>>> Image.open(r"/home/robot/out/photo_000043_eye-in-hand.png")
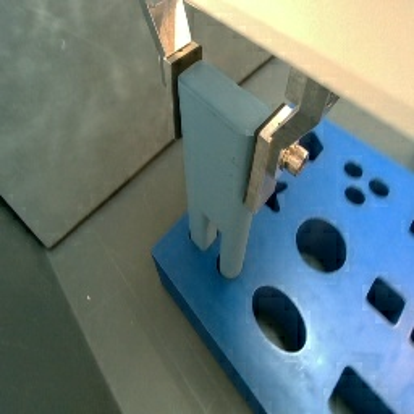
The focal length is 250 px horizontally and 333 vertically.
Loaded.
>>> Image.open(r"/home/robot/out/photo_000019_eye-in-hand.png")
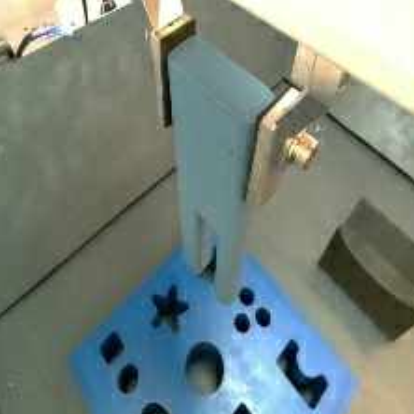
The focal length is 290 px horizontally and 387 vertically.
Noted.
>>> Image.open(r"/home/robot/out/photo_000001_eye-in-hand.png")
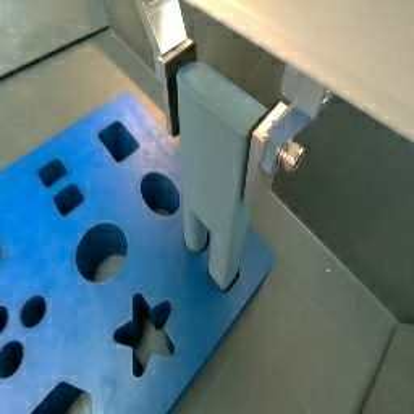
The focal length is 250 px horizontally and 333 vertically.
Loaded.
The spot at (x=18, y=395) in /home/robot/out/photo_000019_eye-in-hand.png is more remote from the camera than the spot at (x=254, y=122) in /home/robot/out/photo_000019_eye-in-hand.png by 22cm.
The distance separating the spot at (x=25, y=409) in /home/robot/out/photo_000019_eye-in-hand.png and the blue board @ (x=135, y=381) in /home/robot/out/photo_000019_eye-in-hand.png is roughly 13cm.
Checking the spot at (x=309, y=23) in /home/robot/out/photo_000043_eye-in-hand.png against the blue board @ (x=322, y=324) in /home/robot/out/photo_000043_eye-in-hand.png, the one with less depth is the spot at (x=309, y=23) in /home/robot/out/photo_000043_eye-in-hand.png.
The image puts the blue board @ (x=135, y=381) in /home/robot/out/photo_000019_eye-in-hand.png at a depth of 34cm.
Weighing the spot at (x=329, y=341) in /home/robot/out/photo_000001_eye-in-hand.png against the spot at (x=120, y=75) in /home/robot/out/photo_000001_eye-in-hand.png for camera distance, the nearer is the spot at (x=329, y=341) in /home/robot/out/photo_000001_eye-in-hand.png.
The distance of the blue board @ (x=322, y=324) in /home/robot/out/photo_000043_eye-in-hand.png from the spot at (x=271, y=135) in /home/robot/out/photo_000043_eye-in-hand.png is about 14cm.
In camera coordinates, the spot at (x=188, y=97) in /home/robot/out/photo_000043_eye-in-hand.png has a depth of 13cm.
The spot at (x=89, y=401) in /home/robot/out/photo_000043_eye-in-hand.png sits 20cm from the camera.
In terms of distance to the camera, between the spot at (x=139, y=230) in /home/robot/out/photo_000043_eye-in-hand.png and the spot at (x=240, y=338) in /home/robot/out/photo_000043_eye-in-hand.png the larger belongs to the spot at (x=139, y=230) in /home/robot/out/photo_000043_eye-in-hand.png.
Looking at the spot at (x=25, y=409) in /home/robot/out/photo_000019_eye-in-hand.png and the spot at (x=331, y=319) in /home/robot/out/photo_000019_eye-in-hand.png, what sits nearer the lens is the spot at (x=25, y=409) in /home/robot/out/photo_000019_eye-in-hand.png.
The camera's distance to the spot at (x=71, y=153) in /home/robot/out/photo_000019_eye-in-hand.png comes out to 41cm.
